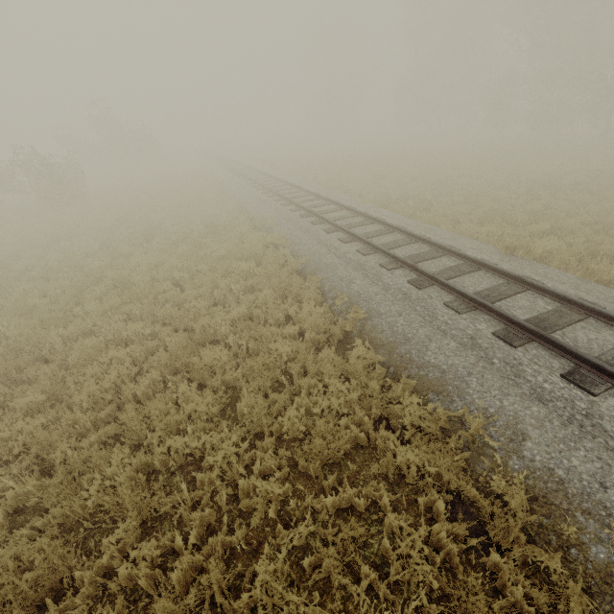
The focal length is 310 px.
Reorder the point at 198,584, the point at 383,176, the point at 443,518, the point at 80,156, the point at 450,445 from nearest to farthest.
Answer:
the point at 198,584 < the point at 443,518 < the point at 450,445 < the point at 383,176 < the point at 80,156

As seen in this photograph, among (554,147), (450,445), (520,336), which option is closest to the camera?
(450,445)

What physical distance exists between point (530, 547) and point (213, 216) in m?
16.5

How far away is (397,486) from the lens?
4242 mm

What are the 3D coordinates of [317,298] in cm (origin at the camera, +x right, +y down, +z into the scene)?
(26, -21, 802)

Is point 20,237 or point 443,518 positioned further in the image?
point 20,237

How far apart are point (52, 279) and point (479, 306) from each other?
12.8 metres

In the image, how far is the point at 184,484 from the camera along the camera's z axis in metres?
4.09

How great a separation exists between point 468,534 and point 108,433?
18.2ft

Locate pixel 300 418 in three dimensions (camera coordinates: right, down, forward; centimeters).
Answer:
(-10, 186, 511)

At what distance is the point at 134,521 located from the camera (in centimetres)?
392

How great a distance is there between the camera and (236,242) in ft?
40.8

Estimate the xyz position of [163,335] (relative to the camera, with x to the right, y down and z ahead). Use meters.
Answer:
(-3.44, 0.68, 7.37)

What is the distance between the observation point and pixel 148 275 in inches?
406

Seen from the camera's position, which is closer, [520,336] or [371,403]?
[371,403]

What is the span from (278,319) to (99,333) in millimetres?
4409

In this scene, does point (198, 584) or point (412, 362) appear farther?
point (412, 362)

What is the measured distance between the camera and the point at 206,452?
4.46 metres

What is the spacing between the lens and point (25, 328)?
7.33 metres

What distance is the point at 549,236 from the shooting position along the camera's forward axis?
9.95 metres

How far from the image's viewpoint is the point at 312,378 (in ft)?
19.4
